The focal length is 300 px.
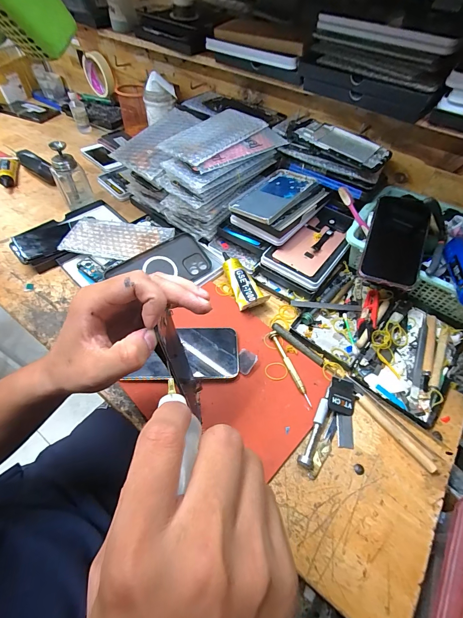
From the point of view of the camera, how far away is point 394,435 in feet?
1.14

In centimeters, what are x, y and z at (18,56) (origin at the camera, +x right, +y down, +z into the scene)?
(-57.4, -67.9, 79.9)

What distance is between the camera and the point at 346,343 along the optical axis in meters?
0.42

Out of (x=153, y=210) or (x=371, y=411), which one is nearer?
(x=371, y=411)

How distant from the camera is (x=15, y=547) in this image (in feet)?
0.94

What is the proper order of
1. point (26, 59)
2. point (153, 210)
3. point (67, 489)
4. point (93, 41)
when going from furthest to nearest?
1. point (26, 59)
2. point (93, 41)
3. point (153, 210)
4. point (67, 489)

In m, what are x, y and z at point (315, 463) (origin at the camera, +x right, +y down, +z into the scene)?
(0.094, 0.172, 0.330)

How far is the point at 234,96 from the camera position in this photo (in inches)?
23.73

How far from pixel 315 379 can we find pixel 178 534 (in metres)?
0.30

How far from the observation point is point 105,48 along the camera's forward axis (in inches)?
27.69

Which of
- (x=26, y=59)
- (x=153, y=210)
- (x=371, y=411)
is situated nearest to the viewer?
(x=371, y=411)

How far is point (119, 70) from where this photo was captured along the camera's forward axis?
28.53 inches

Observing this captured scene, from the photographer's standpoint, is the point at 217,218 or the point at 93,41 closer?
the point at 217,218

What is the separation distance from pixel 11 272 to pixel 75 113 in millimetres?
497

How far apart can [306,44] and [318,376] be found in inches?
18.64

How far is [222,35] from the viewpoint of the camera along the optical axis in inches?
19.28

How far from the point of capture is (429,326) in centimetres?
43.0

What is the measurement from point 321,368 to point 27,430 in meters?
0.35

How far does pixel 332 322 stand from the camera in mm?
445

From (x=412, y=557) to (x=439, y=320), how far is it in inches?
11.97

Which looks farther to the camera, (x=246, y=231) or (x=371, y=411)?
(x=246, y=231)

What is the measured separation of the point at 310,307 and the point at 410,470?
0.23 m

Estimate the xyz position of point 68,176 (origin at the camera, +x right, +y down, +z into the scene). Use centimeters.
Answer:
(-29.3, -23.8, 53.3)
